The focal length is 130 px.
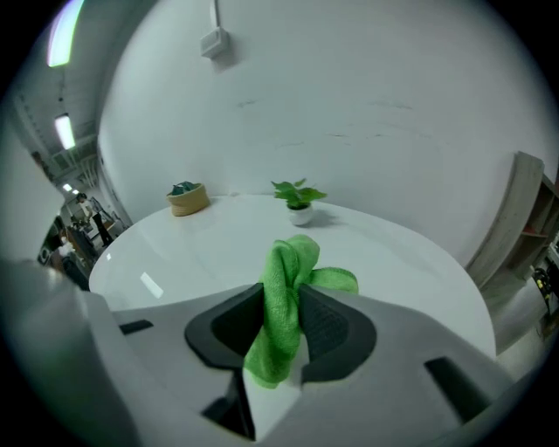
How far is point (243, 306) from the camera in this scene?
0.07 metres

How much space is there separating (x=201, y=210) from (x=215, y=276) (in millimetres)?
345

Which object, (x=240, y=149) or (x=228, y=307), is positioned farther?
(x=240, y=149)

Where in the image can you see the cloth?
(286, 297)

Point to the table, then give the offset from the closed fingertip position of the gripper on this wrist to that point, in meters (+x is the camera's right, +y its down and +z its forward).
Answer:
(218, 248), offset (-0.128, 0.010, 0.161)

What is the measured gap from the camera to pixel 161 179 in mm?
676

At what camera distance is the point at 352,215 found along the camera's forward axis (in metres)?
0.30

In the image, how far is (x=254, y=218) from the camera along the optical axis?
35.0 centimetres

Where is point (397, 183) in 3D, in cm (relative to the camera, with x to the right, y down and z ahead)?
(34.8, -10.7, 30.7)

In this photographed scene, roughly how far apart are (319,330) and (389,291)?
14.6cm

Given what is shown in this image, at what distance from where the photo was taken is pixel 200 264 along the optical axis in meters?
0.23

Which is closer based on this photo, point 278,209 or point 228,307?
point 228,307

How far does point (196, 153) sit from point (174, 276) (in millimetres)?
513

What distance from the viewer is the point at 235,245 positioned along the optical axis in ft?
0.88

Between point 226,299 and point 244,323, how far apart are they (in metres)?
0.02

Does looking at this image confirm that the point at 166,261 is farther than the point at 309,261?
Yes

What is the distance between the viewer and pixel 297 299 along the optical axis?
10.0 centimetres

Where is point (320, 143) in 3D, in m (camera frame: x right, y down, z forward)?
(0.113, -0.214, 0.332)

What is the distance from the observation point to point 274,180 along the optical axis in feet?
1.45
